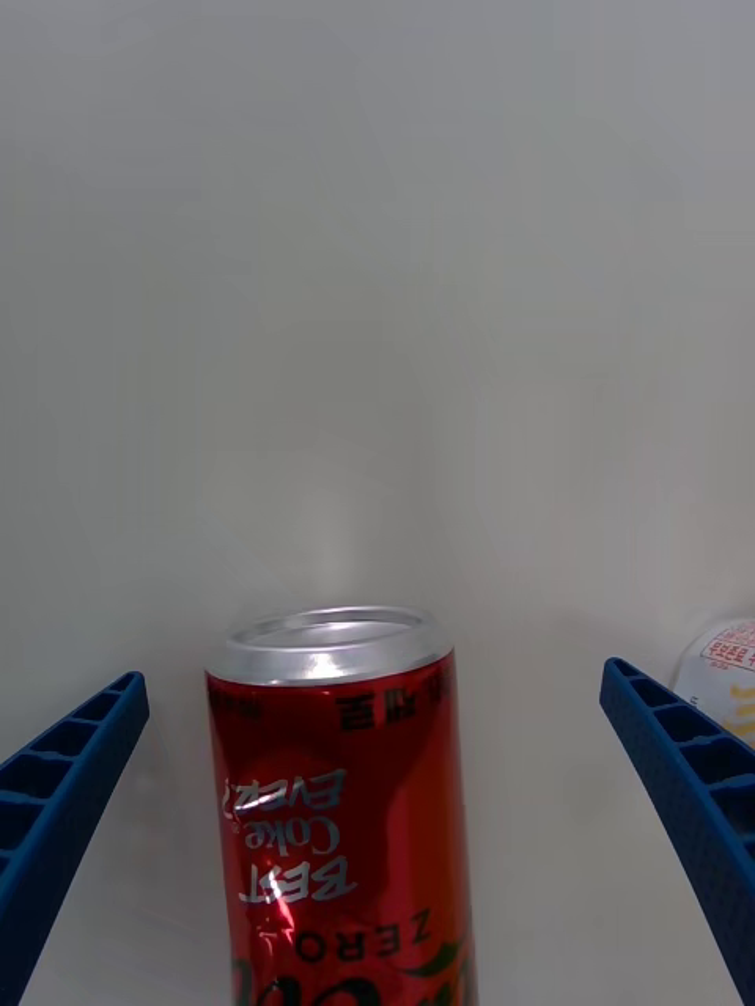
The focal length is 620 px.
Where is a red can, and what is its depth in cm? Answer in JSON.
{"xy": [346, 816], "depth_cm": 10.7}
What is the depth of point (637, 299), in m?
0.188
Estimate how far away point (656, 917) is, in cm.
18.5
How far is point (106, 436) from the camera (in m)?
0.148
